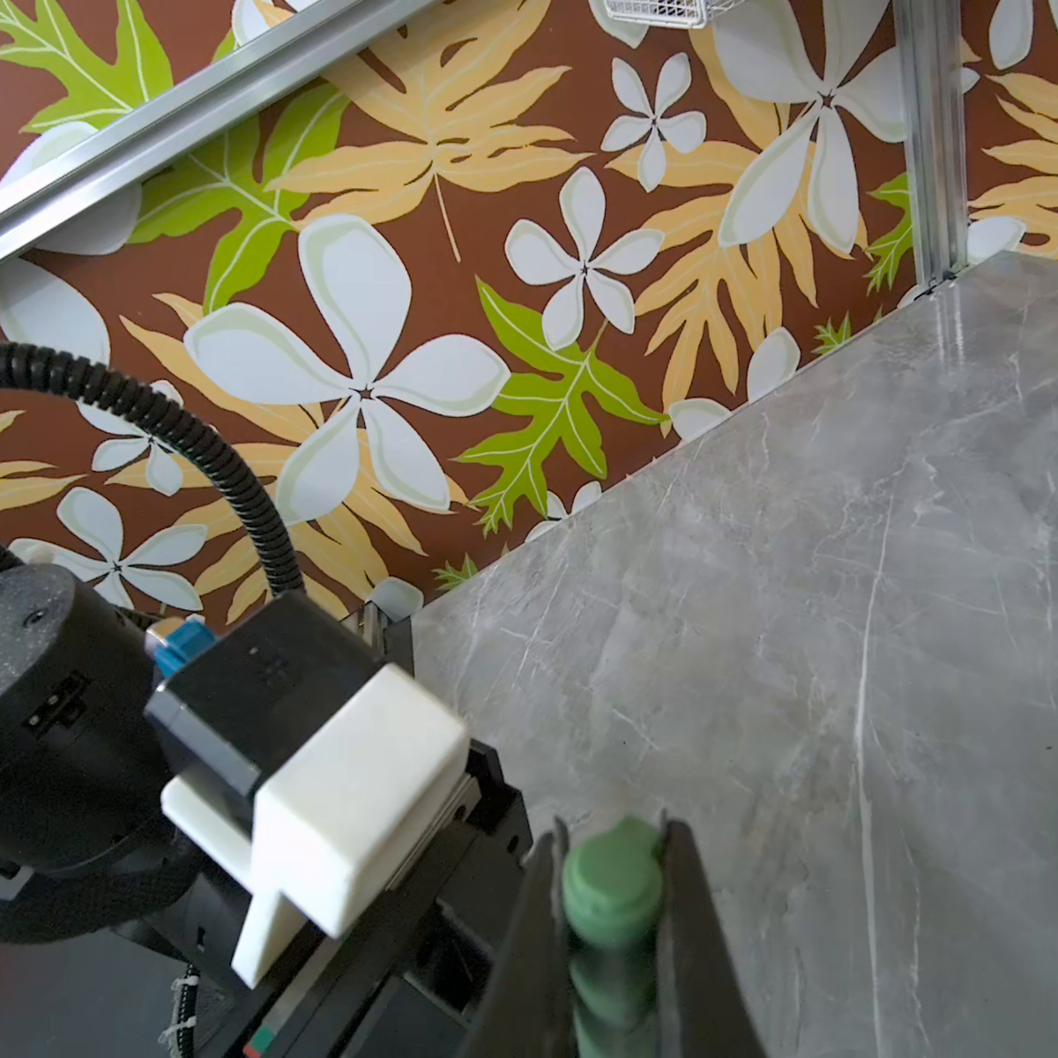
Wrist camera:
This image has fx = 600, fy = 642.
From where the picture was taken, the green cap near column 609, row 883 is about 8 cm away.
